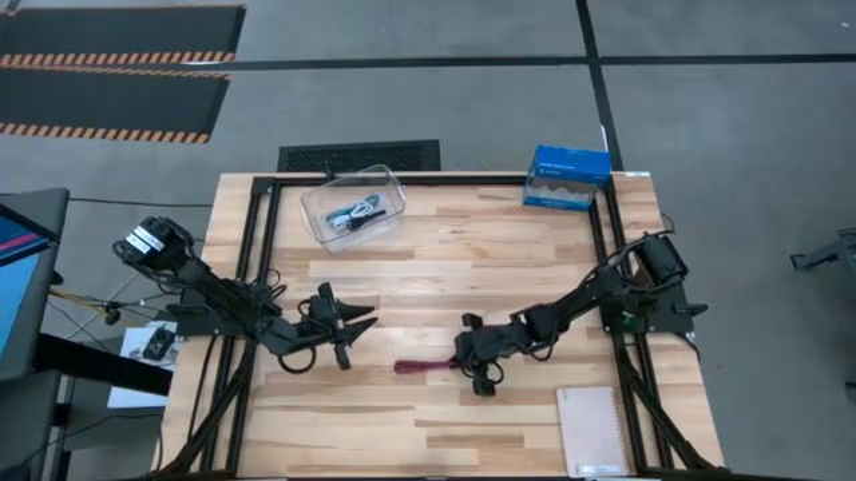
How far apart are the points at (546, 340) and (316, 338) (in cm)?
44.7
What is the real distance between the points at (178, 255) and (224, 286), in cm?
9.2
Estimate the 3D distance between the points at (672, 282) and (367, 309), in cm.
55.7
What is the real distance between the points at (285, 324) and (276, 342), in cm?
3.5
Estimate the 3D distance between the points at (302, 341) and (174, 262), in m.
0.267
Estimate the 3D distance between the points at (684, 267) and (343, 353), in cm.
59.7
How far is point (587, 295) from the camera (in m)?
0.723
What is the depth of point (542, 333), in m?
0.810
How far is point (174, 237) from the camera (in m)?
0.702
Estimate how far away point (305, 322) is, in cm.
84.0
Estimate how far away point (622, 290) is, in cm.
67.8
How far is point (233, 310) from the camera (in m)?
0.775
